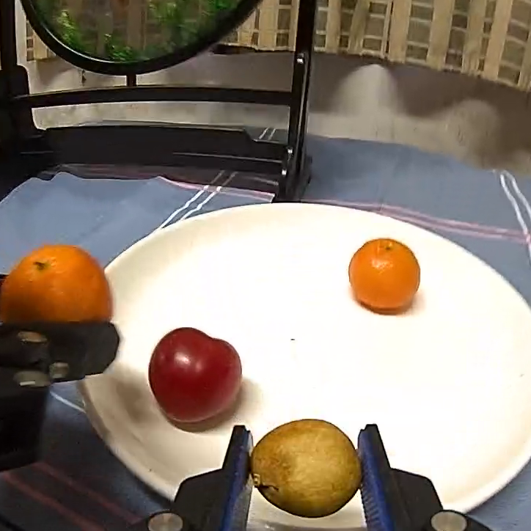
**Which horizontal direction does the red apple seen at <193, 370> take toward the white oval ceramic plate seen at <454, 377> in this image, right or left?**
right

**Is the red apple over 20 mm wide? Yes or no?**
yes

